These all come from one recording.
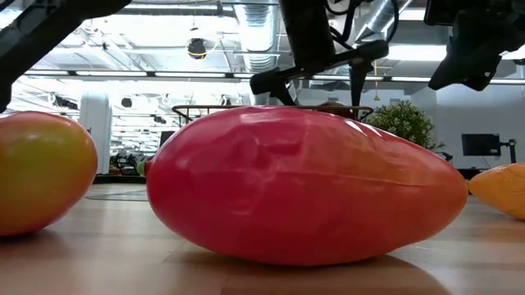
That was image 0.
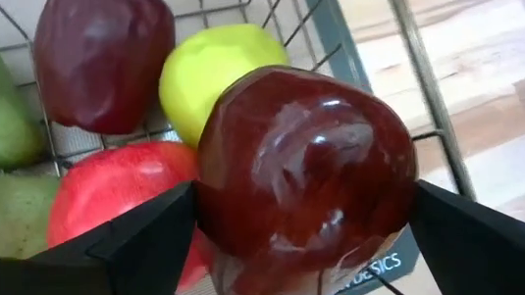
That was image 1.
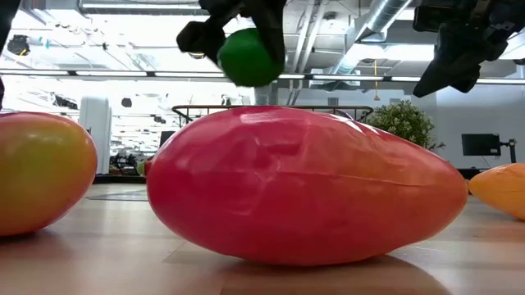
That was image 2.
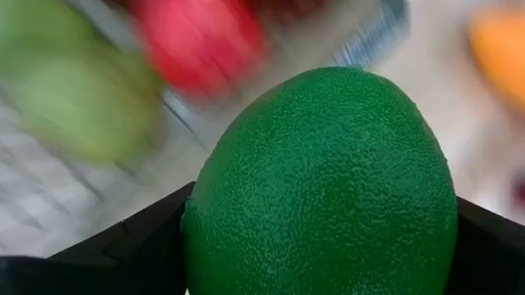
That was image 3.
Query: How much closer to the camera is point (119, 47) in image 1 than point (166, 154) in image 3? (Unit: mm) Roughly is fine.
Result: 89
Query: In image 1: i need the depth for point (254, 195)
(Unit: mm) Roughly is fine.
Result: 85
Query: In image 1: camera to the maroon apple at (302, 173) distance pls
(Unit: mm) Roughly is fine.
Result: 82
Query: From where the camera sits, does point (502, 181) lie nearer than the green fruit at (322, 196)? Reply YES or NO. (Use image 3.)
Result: NO.
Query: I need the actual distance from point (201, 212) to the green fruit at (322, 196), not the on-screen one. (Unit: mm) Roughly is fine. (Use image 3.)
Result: 30
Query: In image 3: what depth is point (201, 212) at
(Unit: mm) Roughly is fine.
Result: 77
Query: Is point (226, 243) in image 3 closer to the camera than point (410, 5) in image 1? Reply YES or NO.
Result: YES.
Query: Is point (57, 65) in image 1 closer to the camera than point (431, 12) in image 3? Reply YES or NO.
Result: YES.
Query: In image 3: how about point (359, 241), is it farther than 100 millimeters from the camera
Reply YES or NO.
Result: NO.
